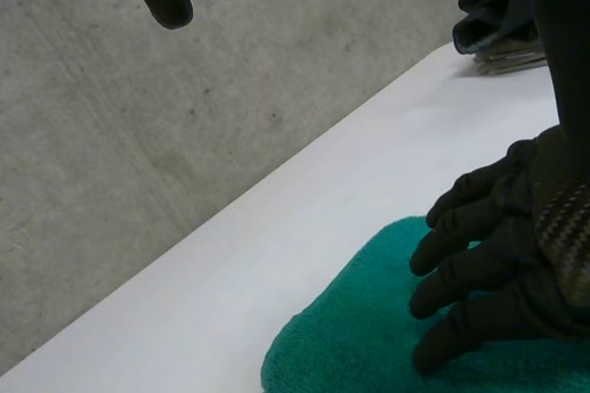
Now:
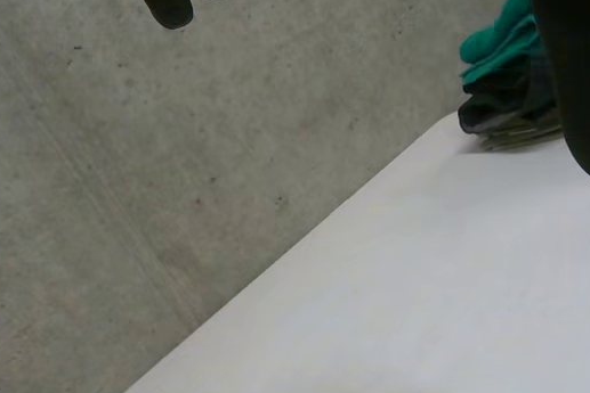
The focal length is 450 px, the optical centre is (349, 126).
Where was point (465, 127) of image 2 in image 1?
[459, 47]
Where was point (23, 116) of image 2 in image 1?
[11, 12]
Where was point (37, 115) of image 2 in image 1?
[25, 12]
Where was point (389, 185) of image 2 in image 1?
[383, 107]
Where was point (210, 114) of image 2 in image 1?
[205, 25]
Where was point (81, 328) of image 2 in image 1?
[78, 225]
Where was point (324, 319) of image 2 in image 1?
[315, 222]
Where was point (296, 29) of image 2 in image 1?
out of view
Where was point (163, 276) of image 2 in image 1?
[157, 182]
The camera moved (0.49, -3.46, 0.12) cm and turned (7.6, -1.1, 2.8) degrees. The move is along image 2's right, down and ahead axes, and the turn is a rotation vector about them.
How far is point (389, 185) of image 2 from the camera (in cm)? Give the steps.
Same point in image 1: (383, 107)
Lens distortion: small
Without the rotation = (383, 107) rotated by (-7.6, 1.1, -2.8) degrees = (392, 165)
Parallax in y = 165 − 185 = -20 px
Pixels from centre = 165 − 126 = 39 px
Depth = (focal length × move down − pixels from centre × move ahead) ÷ parallax = (450 × (-3.46) − 39 × 0.12) ÷ (-20) = (-1557 − 4.68) ÷ (-20) = -1561.68 ÷ (-20) = 78.1 cm
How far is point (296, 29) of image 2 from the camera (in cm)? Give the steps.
Same point in image 1: out of view, so can't triangulate
Depth ≈ 81.8 cm
